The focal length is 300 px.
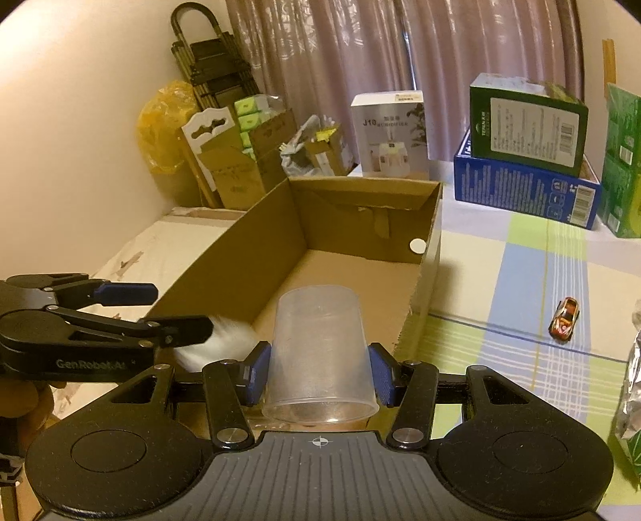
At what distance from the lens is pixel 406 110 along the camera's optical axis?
45.1 centimetres

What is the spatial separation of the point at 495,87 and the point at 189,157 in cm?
128.1

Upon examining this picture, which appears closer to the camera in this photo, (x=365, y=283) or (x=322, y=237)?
(x=365, y=283)

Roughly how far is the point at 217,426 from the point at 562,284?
43.9cm

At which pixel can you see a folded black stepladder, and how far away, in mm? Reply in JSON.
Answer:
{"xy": [200, 80], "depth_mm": 1332}

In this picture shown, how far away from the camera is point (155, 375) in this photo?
7.8 cm

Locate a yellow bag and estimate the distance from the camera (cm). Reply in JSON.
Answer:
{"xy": [160, 120], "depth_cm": 113.0}

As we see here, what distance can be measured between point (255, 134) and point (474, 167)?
0.876m

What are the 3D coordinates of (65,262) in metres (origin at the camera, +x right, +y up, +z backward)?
(-1.265, 0.072, -1.085)

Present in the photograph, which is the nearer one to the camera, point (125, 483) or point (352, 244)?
point (125, 483)

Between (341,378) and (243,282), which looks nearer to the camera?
(341,378)

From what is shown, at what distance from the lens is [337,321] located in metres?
0.133

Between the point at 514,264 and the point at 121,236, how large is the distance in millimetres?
1653

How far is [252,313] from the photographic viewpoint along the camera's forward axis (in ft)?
1.247

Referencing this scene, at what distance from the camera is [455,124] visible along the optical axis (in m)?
1.245

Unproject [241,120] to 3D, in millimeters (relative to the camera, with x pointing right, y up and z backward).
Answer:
(-387, 770, -1288)

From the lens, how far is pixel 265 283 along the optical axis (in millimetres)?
397

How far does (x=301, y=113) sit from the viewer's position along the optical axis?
1627mm

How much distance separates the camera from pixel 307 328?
0.426ft
